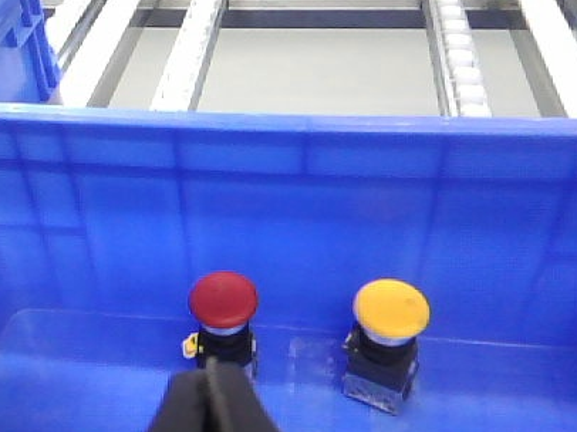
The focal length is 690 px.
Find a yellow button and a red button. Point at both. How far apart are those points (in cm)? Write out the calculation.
Yellow button: pixel (390, 309), depth ≈ 35.8 cm
Red button: pixel (222, 299), depth ≈ 37.1 cm
Difference in the image plane ≈ 8.6 cm
Depth difference = 37.1 - 35.8 = 1.3 cm
Total distance = √(difference in the image plane² + depth difference²) = √(8.6² + 1.3²) = 8.7 cm
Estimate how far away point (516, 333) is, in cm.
41.6
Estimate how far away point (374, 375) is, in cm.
38.0
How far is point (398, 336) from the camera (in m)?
0.349
